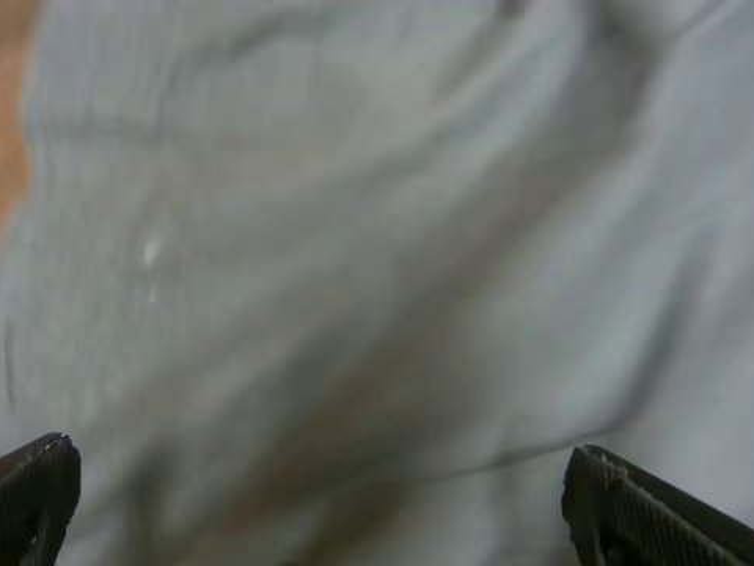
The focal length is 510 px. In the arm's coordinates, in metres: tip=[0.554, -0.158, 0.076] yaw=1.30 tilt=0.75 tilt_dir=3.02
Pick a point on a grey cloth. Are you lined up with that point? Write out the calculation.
Grey cloth: pixel (412, 244)
Where the gripper would land if it went straight down: (355, 450)
Gap right in the picture ≈ 0.021 m
Gap up in the picture ≈ 0.071 m
Picture right, in the arm's axes = (cos(yaw), sin(yaw)) = (cos(1.30), sin(1.30)) = (0.267, 0.964)
Picture up, in the arm's axes = (-sin(yaw), cos(yaw)) = (-0.964, 0.267)
Move = gap right × picture right + gap up × picture up = 0.021 × (0.267, 0.964) + 0.071 × (-0.964, 0.267) = (-0.063, 0.039) m
Goal = tip + move = (0.554, -0.158) + (-0.063, 0.039) = (0.491, -0.119) m
Distance to move = √((-0.063)² + 0.039²) = 0.074 m
Lined up (within 0.02 m)? 0.074 ≥ 0.02, so no
